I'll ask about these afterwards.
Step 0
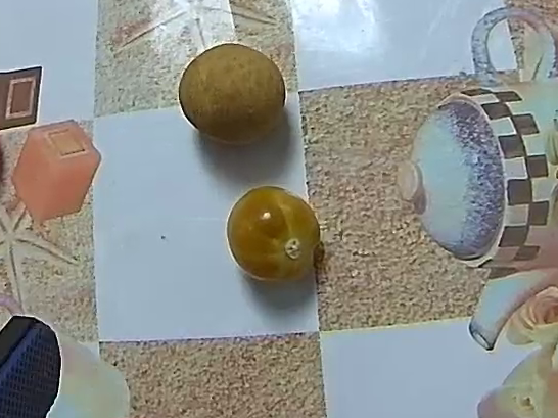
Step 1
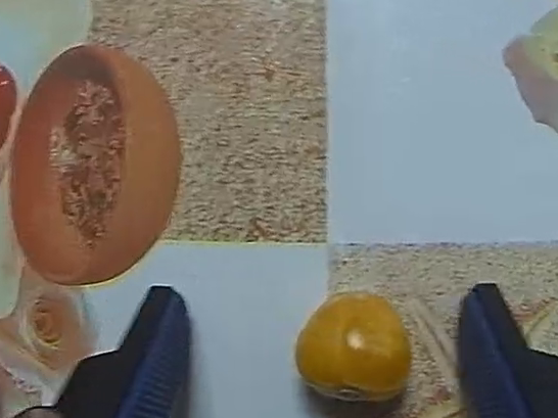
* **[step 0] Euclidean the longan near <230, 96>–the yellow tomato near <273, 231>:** 3.6 centimetres
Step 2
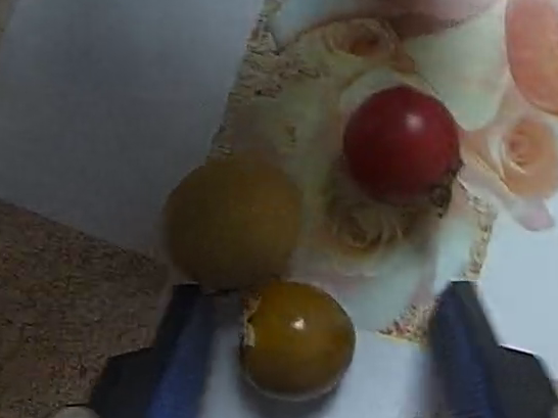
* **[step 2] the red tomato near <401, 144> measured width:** 2.3 centimetres
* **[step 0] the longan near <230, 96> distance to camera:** 15.7 centimetres
